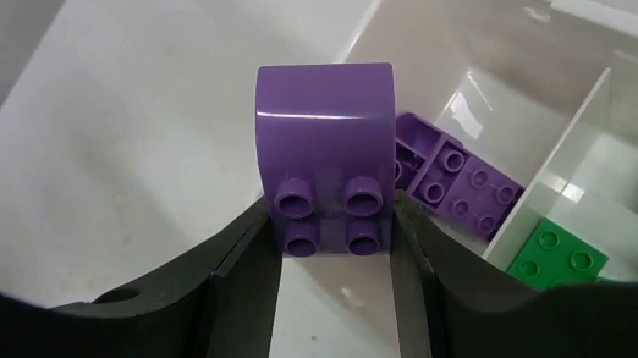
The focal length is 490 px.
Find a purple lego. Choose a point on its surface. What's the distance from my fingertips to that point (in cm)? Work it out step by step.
Where the fingertips would meet: pixel (336, 201), depth ≈ 14.9 cm
Purple lego: pixel (324, 116), depth ≈ 10.8 cm
Forward = object depth - fingertip depth = 10.8 - 14.9 = -4.1 cm
Right of the fingertips ≈ -0.1 cm
Down from the fingertips ≈ -2.4 cm
Straight-line distance = √(forward² + right² + down²) = √((-4.1)² + (-0.1)² + (-2.4)²) = 4.8 cm
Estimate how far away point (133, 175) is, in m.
0.393
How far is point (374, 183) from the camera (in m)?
0.116
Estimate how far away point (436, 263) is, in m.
0.089
